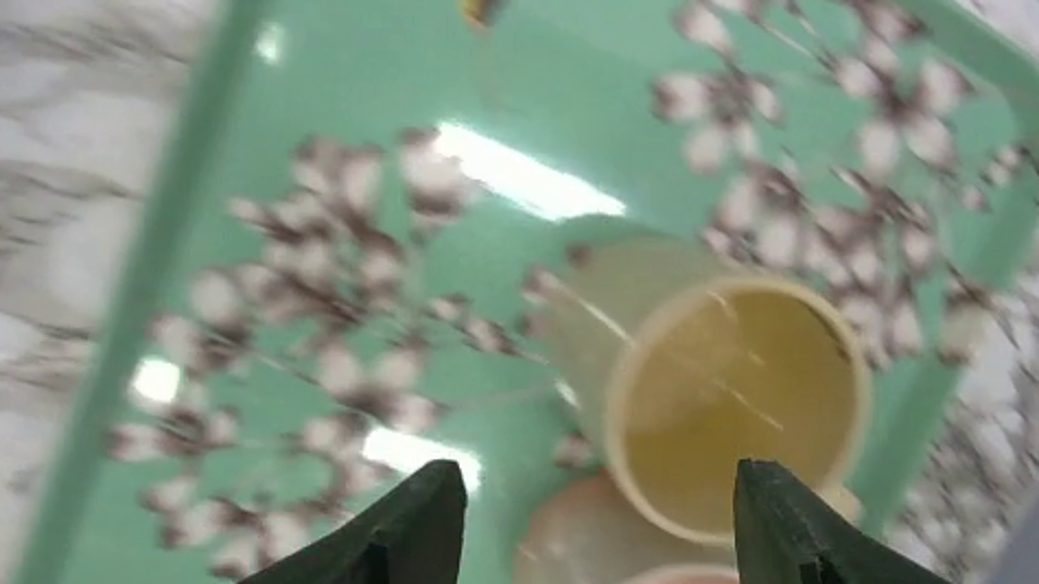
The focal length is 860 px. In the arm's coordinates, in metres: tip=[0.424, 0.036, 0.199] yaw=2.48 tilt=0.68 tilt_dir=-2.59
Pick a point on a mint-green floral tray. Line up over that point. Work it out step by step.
Mint-green floral tray: pixel (495, 55)
Going straight down, the gripper lands at: (477, 302)
Offset right in the image ≈ 0.010 m
Offset up in the image ≈ 0.085 m
Image right, in the arm's axes = (cos(yaw), sin(yaw)) = (cos(2.48), sin(2.48)) = (-0.789, 0.614)
Image up, in the arm's axes = (-sin(yaw), cos(yaw)) = (-0.614, -0.789)
Move = offset right × image right + offset up × image up = 0.010 × (-0.789, 0.614) + 0.085 × (-0.614, -0.789) = (-0.060, -0.061) m
New position = tip + move = (0.424, 0.036) + (-0.060, -0.061) = (0.364, -0.025) m
Distance to move = √((-0.060)² + (-0.061)²) = 0.086 m
Already lined up (within 0.02 m)? 0.086 ≥ 0.02, so no
